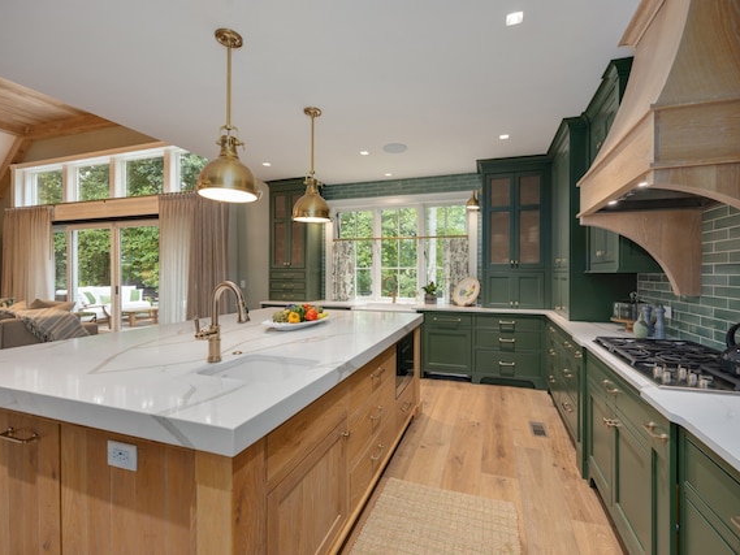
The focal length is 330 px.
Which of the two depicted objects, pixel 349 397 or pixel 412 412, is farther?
pixel 412 412

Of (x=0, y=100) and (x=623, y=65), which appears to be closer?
(x=623, y=65)

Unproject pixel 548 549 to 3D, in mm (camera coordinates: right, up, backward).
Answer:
(858, -1300, -1520)

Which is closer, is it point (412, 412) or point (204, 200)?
point (412, 412)

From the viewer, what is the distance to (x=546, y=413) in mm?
2960

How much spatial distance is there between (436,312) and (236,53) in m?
3.10

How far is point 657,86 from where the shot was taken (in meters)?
1.13

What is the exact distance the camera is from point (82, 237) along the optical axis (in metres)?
6.45

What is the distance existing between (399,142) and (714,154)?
269cm

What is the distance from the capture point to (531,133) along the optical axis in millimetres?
3103

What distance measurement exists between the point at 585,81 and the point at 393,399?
8.60ft

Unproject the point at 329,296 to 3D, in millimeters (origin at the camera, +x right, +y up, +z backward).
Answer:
(-599, -302, -5110)

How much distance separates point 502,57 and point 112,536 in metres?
2.89

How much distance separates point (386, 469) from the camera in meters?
2.18

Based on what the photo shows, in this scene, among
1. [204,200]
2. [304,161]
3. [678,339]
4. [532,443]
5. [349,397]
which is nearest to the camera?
[349,397]

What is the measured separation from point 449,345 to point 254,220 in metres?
3.58

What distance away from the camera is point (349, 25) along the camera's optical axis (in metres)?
1.83

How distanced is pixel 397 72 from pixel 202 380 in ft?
7.15

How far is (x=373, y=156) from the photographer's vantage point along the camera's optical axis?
12.5 feet

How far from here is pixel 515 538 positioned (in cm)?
157

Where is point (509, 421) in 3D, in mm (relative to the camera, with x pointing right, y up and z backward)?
(1239, -1274, -2825)

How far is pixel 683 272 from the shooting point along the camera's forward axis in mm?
1811

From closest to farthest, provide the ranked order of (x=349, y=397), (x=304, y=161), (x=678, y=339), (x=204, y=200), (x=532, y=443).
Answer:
(x=349, y=397) → (x=678, y=339) → (x=532, y=443) → (x=304, y=161) → (x=204, y=200)
